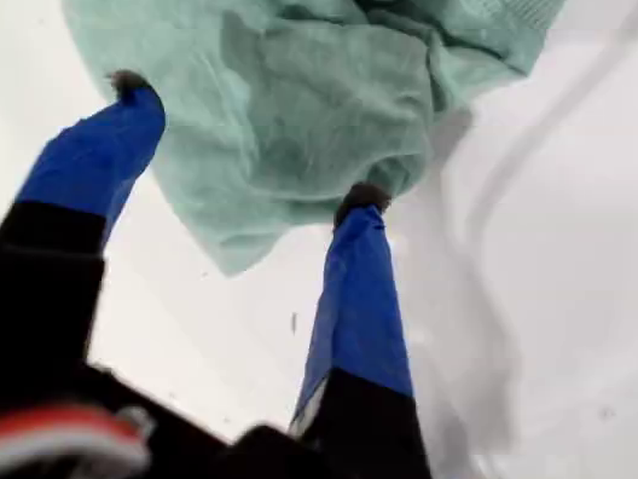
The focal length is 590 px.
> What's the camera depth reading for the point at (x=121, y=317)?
13.4 inches
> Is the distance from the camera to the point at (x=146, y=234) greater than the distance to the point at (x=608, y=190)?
yes
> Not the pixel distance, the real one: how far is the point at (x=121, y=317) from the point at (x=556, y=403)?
9.2 inches
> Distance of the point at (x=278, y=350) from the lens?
12.4 inches
